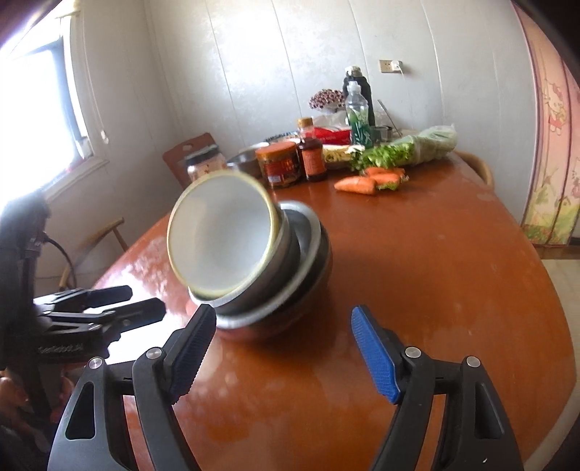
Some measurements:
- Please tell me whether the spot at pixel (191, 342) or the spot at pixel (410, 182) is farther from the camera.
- the spot at pixel (410, 182)
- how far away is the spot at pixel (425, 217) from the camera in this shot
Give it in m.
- 0.315 meters
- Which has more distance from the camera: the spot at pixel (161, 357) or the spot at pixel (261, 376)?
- the spot at pixel (261, 376)
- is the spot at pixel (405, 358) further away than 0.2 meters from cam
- no
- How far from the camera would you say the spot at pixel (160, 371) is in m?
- 0.062 meters
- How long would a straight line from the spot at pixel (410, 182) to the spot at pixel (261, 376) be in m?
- 0.465 meters
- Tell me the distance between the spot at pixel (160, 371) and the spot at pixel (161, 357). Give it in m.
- 0.006 meters
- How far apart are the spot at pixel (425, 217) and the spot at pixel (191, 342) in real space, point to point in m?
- 0.367 meters
